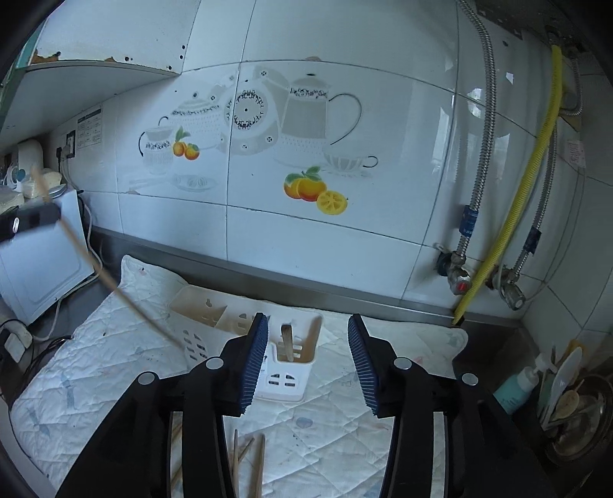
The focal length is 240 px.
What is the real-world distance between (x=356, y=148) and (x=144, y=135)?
413 millimetres

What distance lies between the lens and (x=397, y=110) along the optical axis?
0.870 ft

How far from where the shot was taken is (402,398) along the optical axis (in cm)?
6.3

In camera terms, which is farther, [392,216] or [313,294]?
[313,294]

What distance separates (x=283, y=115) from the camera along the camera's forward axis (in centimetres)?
30.0

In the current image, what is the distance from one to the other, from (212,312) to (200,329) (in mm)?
59

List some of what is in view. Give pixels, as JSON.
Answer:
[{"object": "white caddy", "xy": [291, 345]}]

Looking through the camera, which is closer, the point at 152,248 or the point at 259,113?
the point at 259,113

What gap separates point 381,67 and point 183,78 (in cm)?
33.4

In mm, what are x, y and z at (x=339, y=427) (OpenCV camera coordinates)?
(50, 245, 281)

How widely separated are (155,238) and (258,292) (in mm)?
277

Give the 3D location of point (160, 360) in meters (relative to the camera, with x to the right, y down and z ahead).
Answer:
(-0.251, 0.173, 0.325)

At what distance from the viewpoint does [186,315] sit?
27.8cm

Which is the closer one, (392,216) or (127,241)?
(392,216)

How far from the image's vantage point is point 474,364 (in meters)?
0.394

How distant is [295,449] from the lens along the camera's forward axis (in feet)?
0.802

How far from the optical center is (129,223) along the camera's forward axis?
454mm

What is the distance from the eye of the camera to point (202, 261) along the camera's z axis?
428 mm
